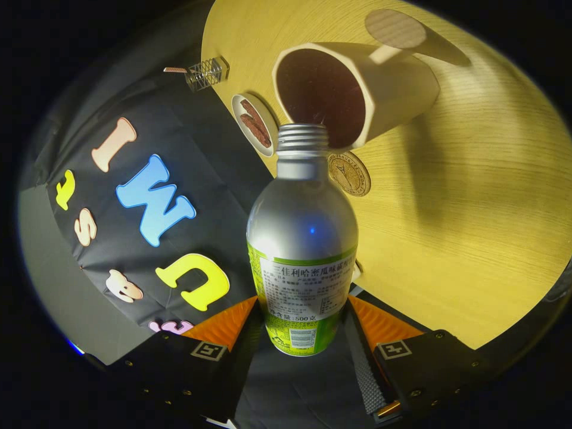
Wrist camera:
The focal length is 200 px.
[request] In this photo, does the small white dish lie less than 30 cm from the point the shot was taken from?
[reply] no
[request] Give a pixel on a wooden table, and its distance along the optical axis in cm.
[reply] (470,226), 16.6 cm
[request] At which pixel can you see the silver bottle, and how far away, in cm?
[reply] (302,239), 8.5 cm
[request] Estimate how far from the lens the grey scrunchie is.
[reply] I can't spot any grey scrunchie.
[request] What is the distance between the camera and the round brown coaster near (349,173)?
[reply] It's 32.9 cm away.
